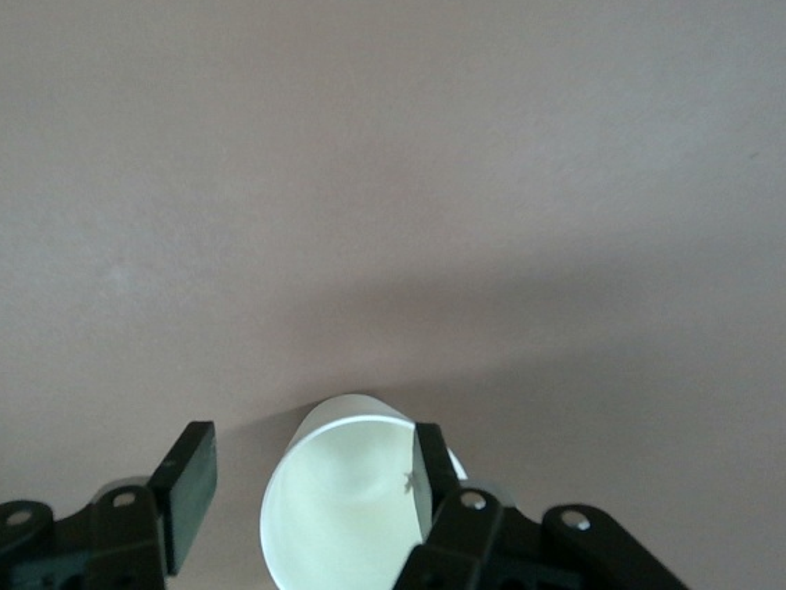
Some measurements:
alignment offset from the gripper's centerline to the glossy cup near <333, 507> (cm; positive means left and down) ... (-0.4, 6.6)
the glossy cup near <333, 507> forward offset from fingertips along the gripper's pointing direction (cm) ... 9.3
